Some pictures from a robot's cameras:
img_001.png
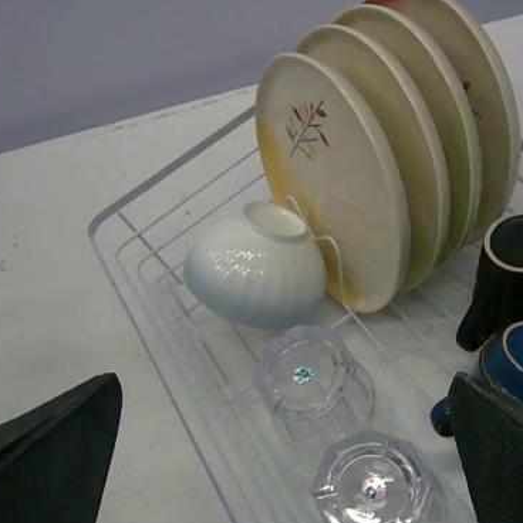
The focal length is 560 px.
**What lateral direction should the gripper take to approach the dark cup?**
right

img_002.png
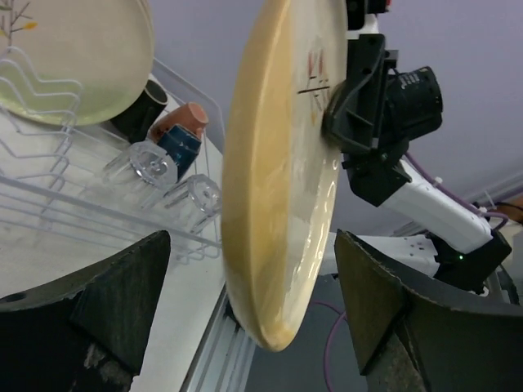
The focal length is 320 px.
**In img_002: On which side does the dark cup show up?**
left

